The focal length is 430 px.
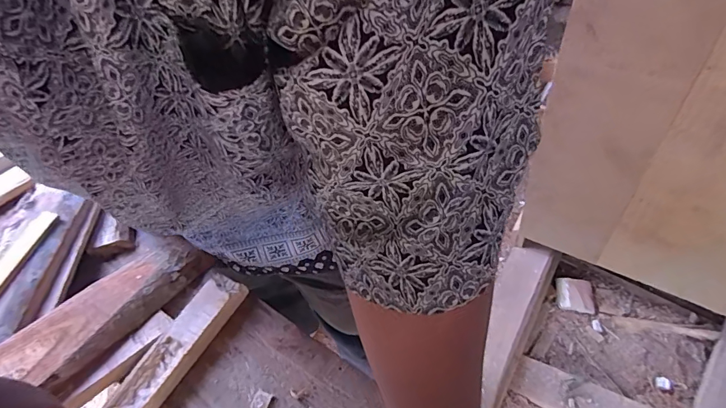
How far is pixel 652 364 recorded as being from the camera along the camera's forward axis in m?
1.11

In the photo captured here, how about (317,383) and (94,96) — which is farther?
(317,383)

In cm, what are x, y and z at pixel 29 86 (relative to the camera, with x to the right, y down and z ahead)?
(-14.2, -5.0, 18.4)

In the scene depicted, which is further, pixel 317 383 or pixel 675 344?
pixel 675 344

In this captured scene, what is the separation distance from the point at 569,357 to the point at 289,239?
0.97 metres

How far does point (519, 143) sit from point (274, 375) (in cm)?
36.8

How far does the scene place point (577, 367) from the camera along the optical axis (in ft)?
3.67

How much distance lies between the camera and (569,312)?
46.67 inches

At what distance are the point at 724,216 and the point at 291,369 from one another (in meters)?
0.85

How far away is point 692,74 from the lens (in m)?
0.66

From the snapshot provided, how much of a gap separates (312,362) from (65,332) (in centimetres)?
24.8

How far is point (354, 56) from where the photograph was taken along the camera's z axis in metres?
0.14

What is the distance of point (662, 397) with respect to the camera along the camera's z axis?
1.07 m

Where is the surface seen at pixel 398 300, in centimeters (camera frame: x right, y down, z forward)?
(1.8, 4.7, 21.2)

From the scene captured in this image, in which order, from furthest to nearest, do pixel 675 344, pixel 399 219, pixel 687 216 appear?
pixel 675 344, pixel 687 216, pixel 399 219

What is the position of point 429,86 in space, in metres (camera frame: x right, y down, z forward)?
(0.024, -0.042, 0.155)

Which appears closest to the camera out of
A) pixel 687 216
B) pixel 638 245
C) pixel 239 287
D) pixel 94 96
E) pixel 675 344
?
pixel 94 96

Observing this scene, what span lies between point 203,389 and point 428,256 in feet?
1.17

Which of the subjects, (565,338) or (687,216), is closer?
(687,216)

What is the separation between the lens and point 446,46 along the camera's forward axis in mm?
147

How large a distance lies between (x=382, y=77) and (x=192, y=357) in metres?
0.43

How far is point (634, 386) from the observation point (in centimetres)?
108.0

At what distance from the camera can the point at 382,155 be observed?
16.8 centimetres
